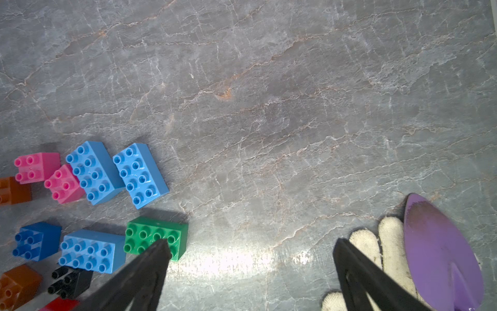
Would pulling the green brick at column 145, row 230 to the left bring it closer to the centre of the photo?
No
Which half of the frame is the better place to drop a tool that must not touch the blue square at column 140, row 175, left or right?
Right
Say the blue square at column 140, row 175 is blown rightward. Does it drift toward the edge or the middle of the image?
The middle
